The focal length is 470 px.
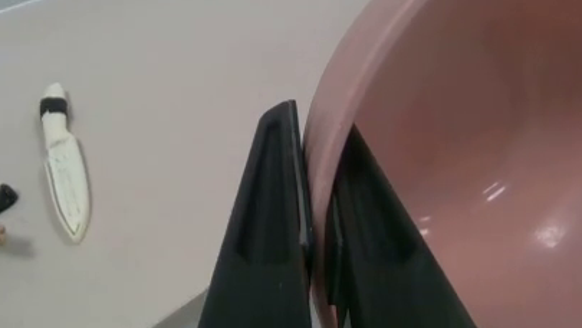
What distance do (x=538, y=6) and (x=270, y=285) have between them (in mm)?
112

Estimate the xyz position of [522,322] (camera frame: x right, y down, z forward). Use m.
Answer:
(0.071, 0.049, 0.149)

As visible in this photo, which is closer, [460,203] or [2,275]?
[460,203]

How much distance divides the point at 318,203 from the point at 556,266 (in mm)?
108

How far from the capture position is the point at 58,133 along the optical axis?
14.49 inches

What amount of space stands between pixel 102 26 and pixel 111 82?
14.8 centimetres

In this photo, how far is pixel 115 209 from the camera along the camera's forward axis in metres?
0.309

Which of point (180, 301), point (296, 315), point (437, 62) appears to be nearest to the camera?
point (296, 315)

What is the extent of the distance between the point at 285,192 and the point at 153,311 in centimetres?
18.6

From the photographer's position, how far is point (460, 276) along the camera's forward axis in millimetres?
154

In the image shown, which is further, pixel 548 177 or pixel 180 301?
pixel 180 301

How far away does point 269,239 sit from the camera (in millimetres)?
80

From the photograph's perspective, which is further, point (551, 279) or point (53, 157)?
point (53, 157)

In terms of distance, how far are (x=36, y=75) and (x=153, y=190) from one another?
258 mm

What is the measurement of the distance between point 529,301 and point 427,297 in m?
0.100

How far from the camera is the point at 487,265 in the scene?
15.6cm

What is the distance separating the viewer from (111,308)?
0.805 feet

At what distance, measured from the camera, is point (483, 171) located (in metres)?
0.158

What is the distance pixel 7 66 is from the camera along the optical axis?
50.4cm

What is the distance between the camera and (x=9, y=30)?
1.890 feet

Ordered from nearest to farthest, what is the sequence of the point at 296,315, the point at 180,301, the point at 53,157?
the point at 296,315, the point at 180,301, the point at 53,157

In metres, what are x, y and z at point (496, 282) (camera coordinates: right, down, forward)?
(0.065, 0.038, 0.154)

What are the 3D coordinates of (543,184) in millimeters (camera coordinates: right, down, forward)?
(83, 7, 159)
